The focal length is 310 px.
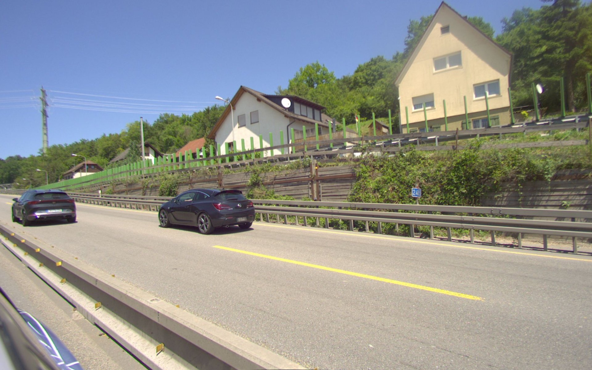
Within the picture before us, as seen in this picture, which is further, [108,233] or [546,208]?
[108,233]

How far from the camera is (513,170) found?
333 inches

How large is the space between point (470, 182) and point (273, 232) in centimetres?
616

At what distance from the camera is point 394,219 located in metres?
9.07

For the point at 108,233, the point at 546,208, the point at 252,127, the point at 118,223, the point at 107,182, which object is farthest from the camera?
the point at 252,127

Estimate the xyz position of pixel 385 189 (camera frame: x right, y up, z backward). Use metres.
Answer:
(3.17, -0.19, -10.38)

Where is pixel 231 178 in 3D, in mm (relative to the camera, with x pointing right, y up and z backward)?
(-3146, 262, -16149)

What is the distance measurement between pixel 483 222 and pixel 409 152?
4694mm

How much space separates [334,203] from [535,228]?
18.0ft

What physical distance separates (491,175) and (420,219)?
98.4 inches

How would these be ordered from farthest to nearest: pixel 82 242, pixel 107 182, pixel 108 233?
pixel 107 182
pixel 108 233
pixel 82 242

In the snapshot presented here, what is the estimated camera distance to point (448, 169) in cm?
952

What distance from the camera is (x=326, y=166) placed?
12.4 m

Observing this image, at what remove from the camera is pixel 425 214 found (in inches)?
333

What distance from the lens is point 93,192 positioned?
29984mm

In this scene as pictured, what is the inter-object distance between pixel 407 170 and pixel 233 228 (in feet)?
19.9

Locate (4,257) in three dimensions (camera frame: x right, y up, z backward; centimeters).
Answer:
(-657, -163, -704)

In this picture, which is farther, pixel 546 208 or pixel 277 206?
pixel 277 206

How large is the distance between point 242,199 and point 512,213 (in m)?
6.82

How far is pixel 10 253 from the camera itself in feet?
23.4

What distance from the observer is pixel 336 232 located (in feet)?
33.2

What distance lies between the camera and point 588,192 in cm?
752

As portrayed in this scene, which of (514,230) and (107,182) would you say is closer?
(514,230)
